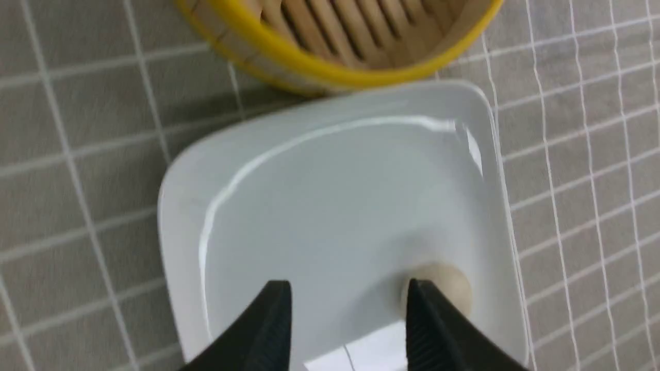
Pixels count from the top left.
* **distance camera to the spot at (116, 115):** 9.9 in
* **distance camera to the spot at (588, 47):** 15.4 in
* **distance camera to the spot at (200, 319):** 10.6 in
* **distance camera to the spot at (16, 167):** 9.3 in
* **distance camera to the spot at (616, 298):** 16.6 in
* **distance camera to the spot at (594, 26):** 15.5 in
